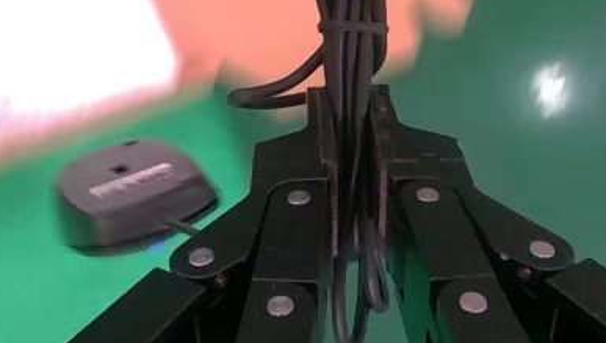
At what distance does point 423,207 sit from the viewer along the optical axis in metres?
0.113

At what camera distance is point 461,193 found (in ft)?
0.387

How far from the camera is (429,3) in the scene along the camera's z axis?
57.1 centimetres

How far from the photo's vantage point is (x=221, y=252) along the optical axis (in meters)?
0.105

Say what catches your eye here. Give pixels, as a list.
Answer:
- mouse (133, 194)

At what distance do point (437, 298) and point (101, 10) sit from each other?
435 millimetres

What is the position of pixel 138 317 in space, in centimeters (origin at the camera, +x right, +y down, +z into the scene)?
(-2.1, 1.9, 9.1)

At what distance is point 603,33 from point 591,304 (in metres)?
0.757

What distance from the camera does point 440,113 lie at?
619 millimetres

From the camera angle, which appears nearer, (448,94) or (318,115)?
(318,115)

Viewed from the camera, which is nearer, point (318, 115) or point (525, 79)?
point (318, 115)

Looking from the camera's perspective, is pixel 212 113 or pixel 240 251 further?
pixel 212 113

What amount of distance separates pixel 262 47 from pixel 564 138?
14.63 inches

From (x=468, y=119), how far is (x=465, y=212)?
541 mm

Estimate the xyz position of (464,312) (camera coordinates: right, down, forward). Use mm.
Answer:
(21, 18, 89)

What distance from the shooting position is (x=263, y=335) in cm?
8.7

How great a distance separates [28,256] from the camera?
0.427 metres

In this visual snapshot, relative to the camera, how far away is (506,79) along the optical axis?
67.2cm
